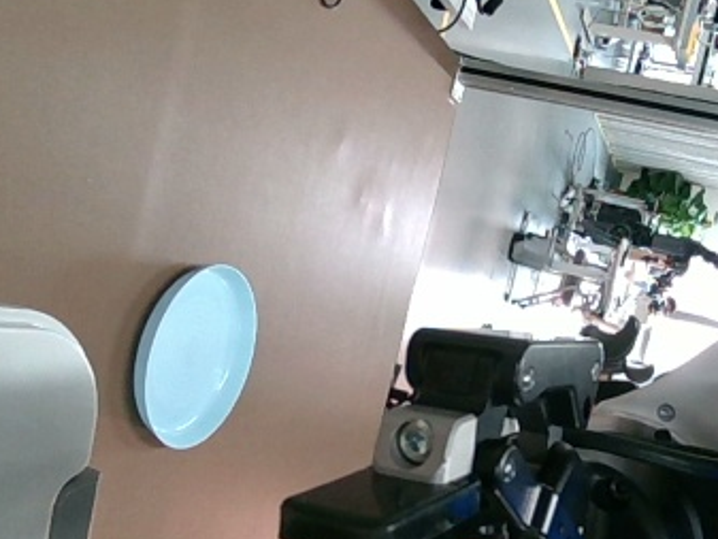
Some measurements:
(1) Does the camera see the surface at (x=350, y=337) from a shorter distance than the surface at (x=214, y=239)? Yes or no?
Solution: no
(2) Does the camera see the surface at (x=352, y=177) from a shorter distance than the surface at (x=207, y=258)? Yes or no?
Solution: no
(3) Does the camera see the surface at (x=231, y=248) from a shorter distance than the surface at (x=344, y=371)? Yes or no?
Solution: yes
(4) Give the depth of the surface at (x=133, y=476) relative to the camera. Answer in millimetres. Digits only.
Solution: 791
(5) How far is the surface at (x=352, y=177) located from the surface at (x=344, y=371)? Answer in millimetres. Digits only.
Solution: 299
